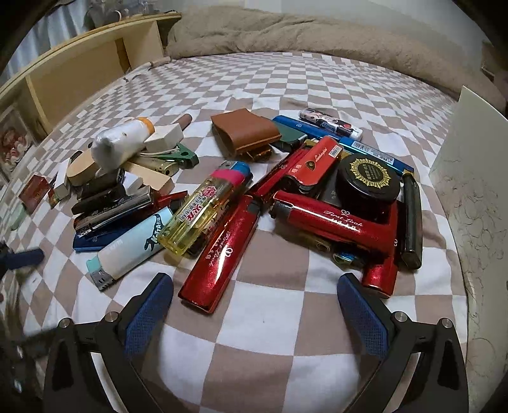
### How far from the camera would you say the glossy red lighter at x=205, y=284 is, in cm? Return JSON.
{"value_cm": 9.9}

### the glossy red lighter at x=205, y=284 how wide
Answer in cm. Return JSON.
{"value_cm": 2.1}

